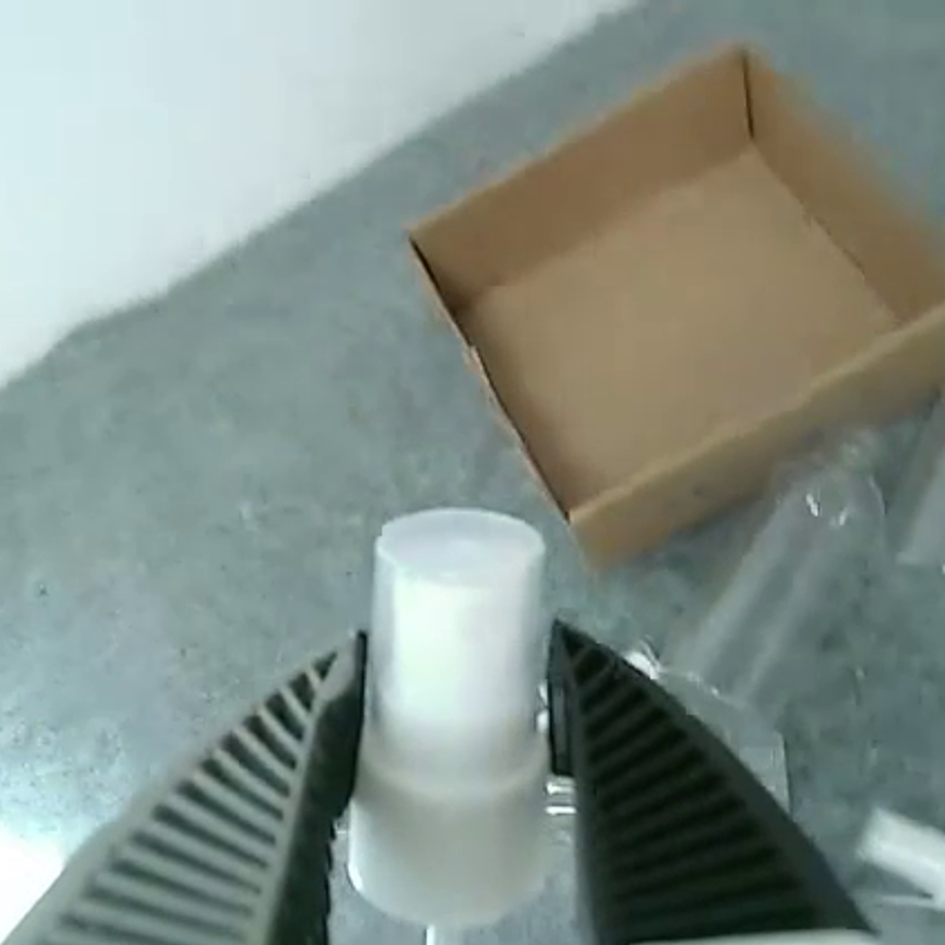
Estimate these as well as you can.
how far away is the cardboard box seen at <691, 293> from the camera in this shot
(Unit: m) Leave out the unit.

0.440

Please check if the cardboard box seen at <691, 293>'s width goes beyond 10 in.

Nope.

